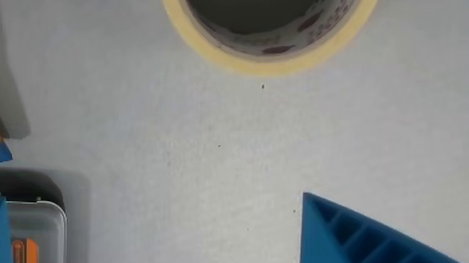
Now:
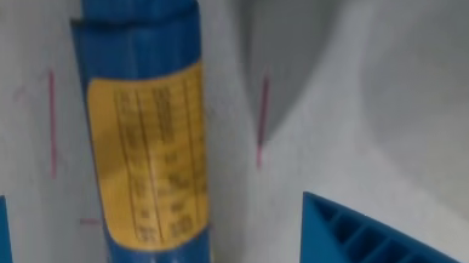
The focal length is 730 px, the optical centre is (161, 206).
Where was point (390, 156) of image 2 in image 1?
out of view
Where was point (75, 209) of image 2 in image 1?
out of view
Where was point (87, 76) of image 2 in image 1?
out of view
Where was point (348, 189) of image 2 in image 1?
out of view
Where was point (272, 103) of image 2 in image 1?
out of view
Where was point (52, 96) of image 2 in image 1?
out of view
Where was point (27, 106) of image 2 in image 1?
out of view
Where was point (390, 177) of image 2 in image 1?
out of view
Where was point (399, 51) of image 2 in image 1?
out of view
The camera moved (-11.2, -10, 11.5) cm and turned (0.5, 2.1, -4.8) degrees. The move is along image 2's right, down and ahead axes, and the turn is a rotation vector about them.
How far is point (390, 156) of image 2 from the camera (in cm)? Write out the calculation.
Same point in image 1: out of view, so can't triangulate
Depth ~ 23.4 cm
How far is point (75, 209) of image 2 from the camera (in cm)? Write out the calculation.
Same point in image 1: out of view, so can't triangulate
Depth ~ 24.0 cm
